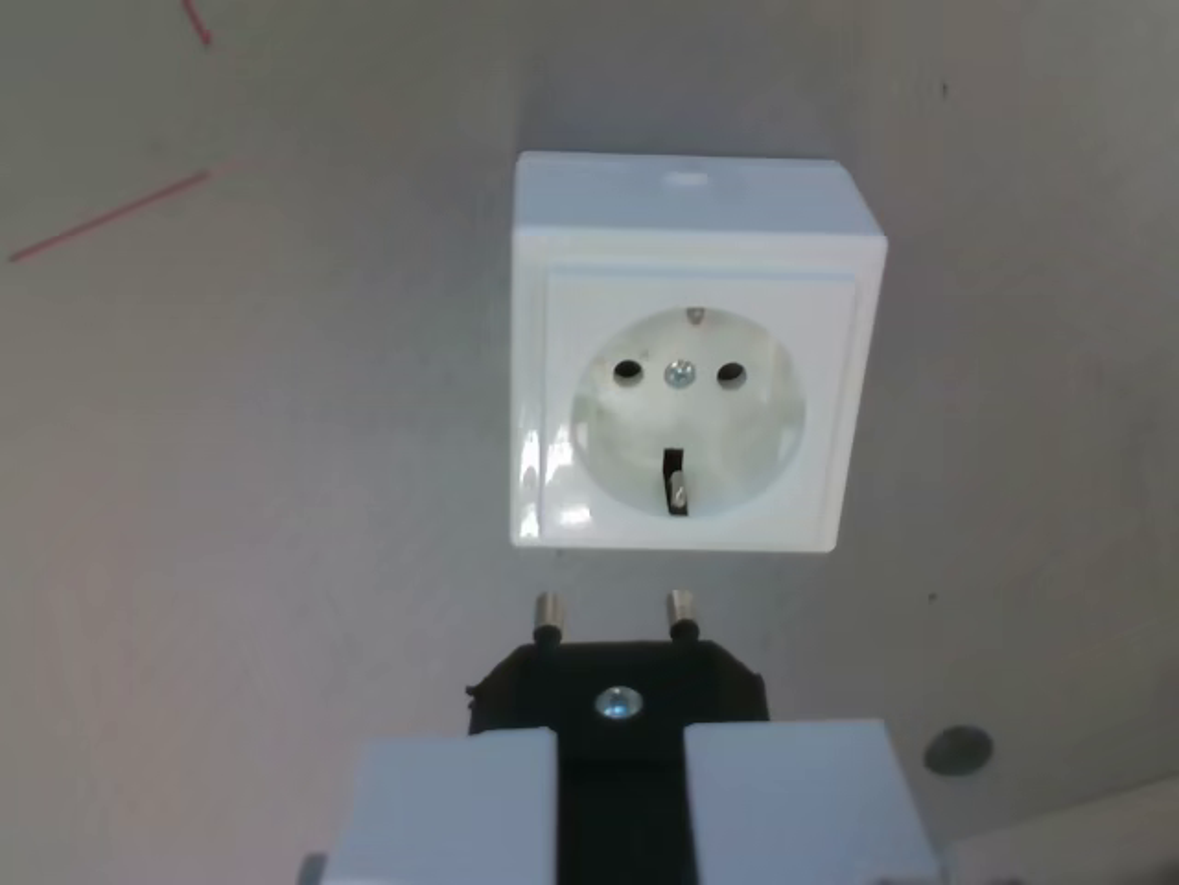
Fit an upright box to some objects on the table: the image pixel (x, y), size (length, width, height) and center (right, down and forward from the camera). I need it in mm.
1. white power socket: [691, 336]; [60, 60, 54]; [16, -20, 212] mm

